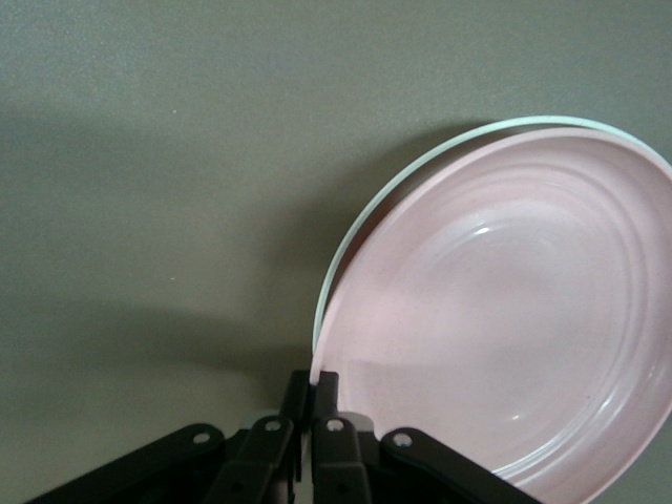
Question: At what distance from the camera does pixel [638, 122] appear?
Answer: Maybe 0.192m.

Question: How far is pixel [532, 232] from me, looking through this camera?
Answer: About 0.163m from the camera.

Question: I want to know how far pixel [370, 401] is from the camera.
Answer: It's roughly 0.169m from the lens.

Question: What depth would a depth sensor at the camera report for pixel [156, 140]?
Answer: Looks like 0.165m.

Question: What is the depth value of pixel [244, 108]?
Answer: Roughly 0.167m.

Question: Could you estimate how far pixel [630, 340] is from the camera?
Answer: Approximately 0.181m.

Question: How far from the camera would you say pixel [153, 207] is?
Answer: 0.172m or so.

